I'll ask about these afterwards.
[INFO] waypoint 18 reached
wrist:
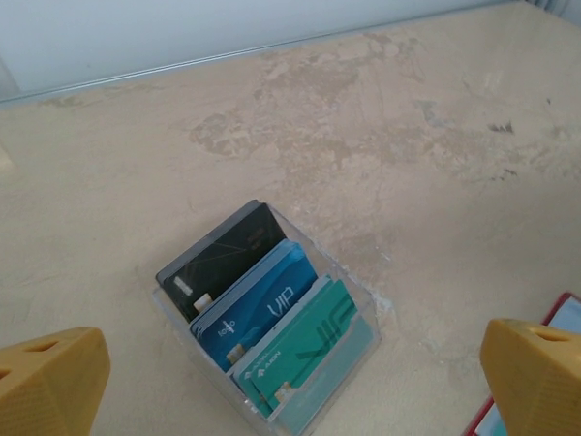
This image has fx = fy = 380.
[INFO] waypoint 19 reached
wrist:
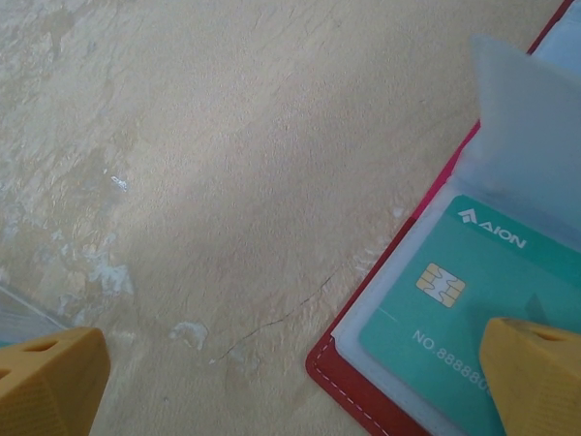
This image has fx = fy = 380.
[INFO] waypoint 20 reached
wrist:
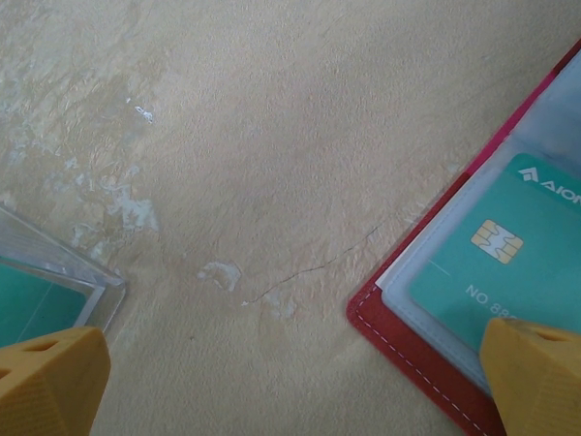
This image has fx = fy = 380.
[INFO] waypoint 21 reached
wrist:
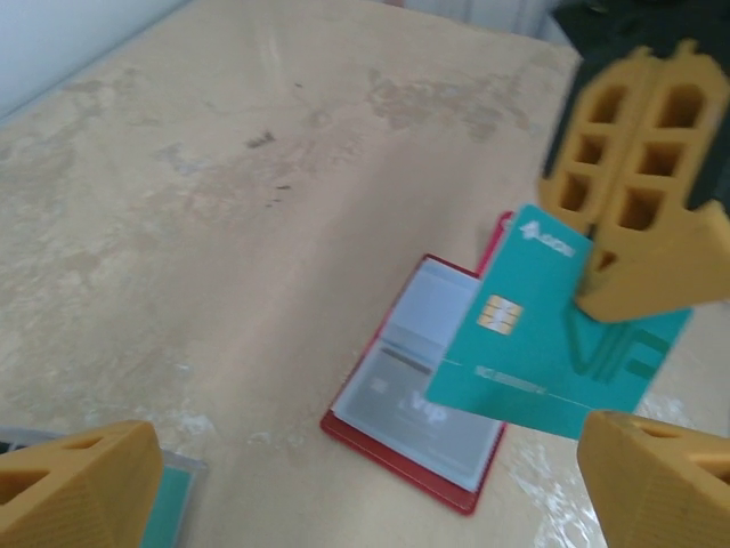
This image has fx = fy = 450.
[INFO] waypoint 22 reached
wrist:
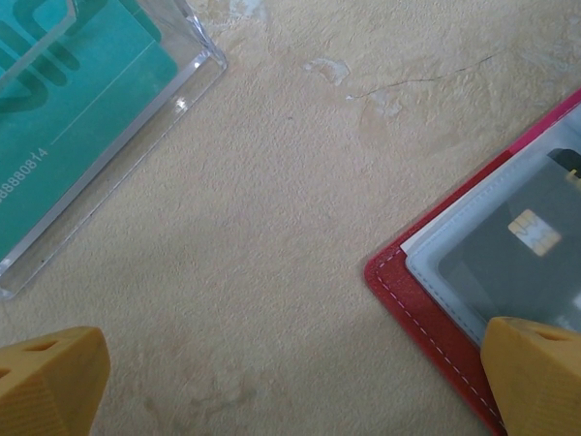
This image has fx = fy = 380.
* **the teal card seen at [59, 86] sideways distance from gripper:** Left 6.6 cm.
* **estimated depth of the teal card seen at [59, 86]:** 10.6 cm.
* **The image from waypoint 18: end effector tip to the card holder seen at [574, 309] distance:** 30.6 cm.
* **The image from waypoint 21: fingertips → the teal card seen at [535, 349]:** 5.4 cm.
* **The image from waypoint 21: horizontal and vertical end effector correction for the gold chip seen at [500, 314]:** Right 3.4 cm, up 1.3 cm.
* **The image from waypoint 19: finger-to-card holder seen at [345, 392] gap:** 2.9 cm.
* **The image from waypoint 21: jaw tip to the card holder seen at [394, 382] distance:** 20.6 cm.
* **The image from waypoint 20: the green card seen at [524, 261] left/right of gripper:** Right.
